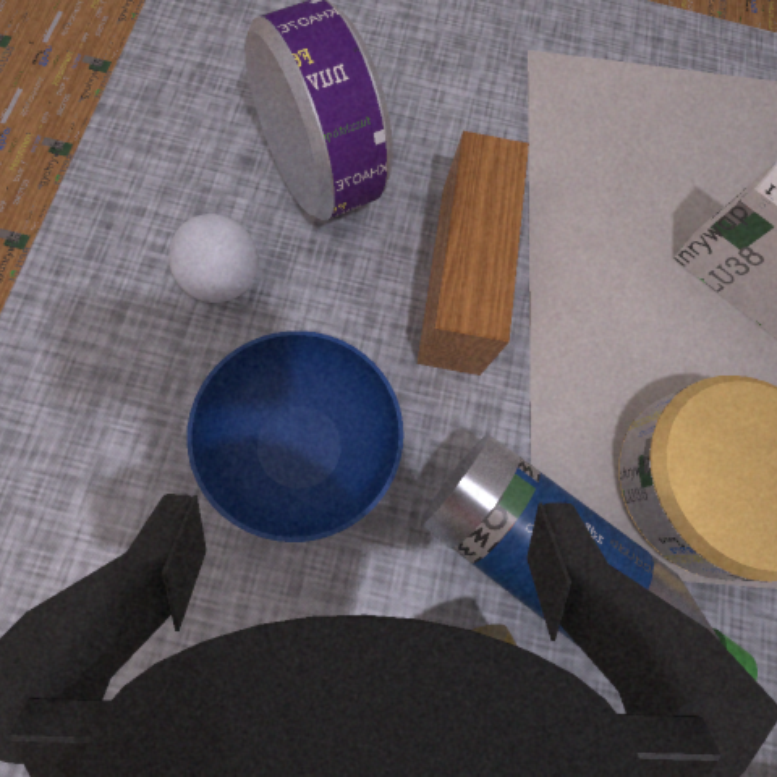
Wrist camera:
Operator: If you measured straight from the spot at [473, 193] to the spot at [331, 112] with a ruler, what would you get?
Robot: 2.8in
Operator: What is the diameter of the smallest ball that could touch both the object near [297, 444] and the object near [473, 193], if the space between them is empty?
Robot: 1.0in
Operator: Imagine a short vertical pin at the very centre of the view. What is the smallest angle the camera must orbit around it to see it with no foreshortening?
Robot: 72 degrees
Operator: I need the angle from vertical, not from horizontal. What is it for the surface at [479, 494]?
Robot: 78 degrees
